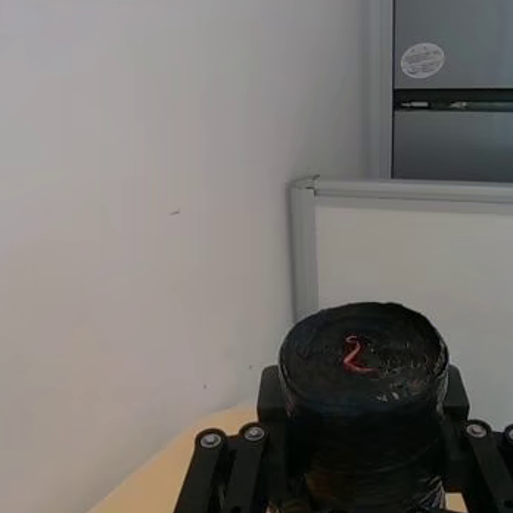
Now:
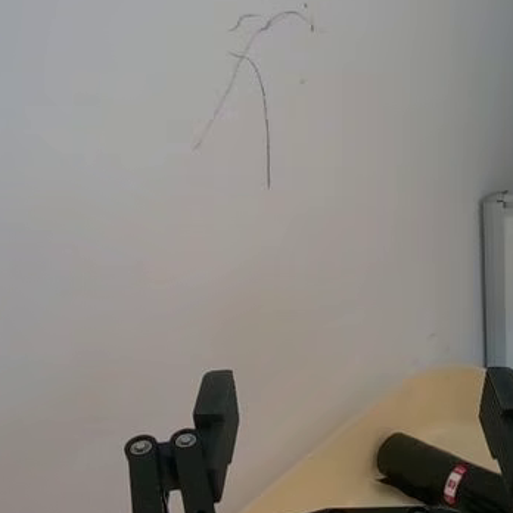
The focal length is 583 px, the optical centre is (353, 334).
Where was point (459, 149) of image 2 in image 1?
[255, 120]
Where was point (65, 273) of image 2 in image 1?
out of view
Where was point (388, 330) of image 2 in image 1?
[160, 360]
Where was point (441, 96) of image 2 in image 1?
[226, 46]
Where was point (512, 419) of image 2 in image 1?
on the gripper
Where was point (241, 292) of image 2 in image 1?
out of view
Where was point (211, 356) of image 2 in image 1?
out of view
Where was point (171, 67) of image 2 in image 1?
out of view
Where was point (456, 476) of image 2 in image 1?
out of view
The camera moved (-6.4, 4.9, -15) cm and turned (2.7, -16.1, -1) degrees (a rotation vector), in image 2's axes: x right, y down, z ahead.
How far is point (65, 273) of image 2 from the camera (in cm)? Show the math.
Same point in image 1: out of view, so can't triangulate
Depth by eye ~ 36.2 cm
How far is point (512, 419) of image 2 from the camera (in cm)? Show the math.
Same point in image 1: it moves with the camera, so can't triangulate
Depth by eye ~ 16.5 cm
